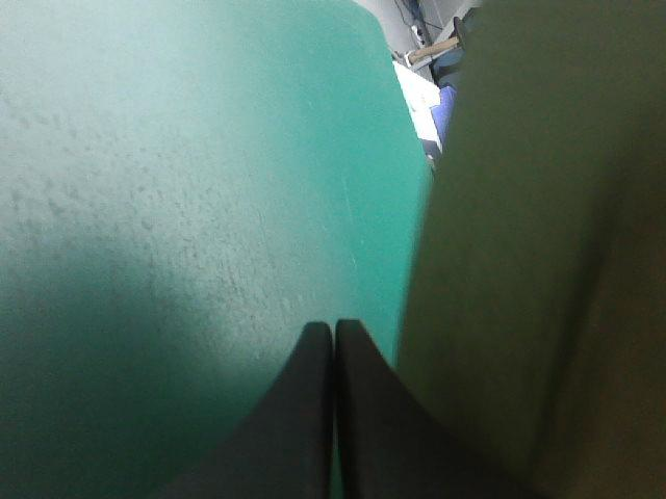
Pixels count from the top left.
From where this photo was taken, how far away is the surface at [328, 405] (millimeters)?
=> Its depth is about 95 mm.
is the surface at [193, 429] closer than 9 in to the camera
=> No
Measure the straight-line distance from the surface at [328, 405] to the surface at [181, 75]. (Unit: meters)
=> Approximately 0.366 m.
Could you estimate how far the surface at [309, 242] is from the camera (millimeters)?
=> Depth: 496 mm.
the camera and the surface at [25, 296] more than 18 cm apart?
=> Yes
